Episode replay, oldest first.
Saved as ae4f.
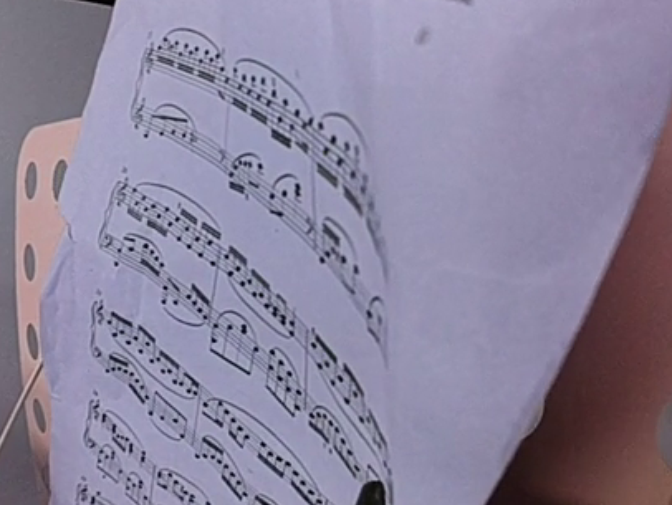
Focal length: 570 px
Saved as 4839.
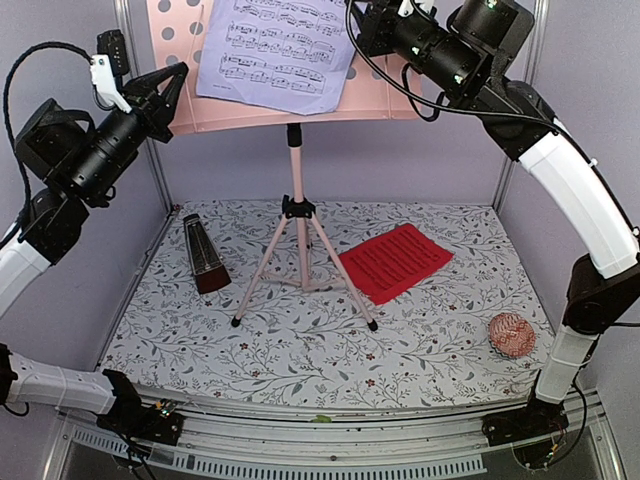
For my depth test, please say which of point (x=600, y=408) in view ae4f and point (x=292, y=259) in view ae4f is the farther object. Point (x=292, y=259) in view ae4f.
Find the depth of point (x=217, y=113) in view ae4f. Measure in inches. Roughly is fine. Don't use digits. Six inches.
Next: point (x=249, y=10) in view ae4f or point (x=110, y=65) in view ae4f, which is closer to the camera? Point (x=249, y=10) in view ae4f.
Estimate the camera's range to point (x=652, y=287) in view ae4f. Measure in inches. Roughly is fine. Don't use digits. Four inches.
